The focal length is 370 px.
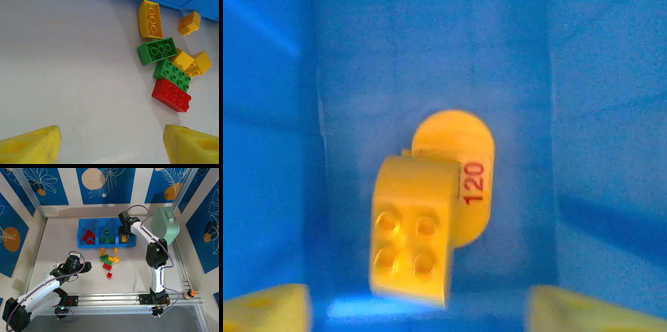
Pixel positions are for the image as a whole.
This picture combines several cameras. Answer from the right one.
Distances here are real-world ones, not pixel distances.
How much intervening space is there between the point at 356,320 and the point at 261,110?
11.6 cm

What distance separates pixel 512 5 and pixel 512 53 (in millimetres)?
26

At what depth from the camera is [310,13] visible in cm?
18.8

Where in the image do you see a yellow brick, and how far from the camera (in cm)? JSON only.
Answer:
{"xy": [410, 227], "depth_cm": 14.1}

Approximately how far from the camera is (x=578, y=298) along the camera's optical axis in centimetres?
8.5

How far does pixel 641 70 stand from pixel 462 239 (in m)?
0.10

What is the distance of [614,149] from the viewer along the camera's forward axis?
0.477 feet

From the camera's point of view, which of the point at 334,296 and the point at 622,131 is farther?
the point at 334,296

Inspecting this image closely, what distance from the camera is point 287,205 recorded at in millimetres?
144

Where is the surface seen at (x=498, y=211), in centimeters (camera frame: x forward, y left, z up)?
(20.3, -2.9, -2.5)

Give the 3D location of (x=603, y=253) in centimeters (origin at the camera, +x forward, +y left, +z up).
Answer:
(15.6, -6.5, -3.6)

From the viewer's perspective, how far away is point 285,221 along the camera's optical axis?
14.1 centimetres

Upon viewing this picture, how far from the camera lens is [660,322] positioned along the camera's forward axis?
0.246 feet

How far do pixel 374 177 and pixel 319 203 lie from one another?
0.105 feet

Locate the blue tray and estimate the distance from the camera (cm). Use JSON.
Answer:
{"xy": [603, 135], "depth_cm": 15.2}

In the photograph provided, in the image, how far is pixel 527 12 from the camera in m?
0.20

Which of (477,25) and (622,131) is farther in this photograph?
(477,25)

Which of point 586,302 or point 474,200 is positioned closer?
point 586,302

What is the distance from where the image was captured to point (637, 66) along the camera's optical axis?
0.13 metres
